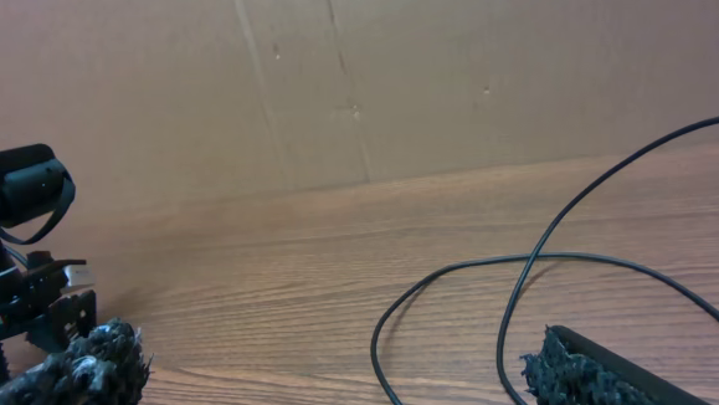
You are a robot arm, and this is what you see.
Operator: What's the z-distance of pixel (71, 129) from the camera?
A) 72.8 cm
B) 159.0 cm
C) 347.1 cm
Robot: A) 72.8 cm
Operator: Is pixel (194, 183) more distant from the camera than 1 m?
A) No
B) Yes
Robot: A) No
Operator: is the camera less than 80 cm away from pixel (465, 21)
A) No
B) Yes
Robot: B) Yes
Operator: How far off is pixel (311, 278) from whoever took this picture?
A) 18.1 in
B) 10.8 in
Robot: A) 18.1 in
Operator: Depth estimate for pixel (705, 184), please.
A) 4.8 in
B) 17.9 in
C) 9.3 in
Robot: B) 17.9 in
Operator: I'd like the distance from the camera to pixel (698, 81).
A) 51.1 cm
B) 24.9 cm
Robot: A) 51.1 cm
